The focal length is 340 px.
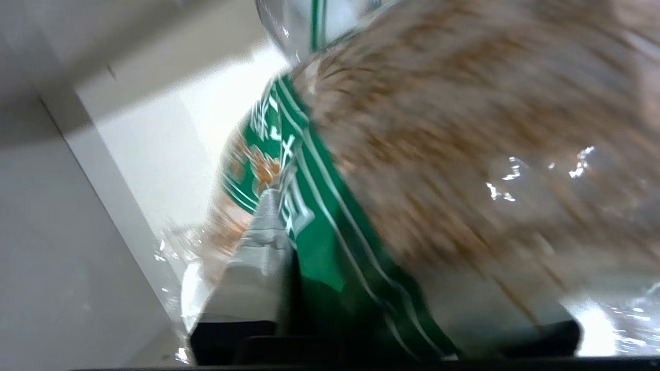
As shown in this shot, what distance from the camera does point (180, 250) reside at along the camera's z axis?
0.32 meters

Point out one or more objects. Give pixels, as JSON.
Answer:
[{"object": "blurred crinkly bag", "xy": [412, 155]}]

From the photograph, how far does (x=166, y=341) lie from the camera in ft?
1.23

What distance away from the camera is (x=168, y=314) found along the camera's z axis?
14.95 inches
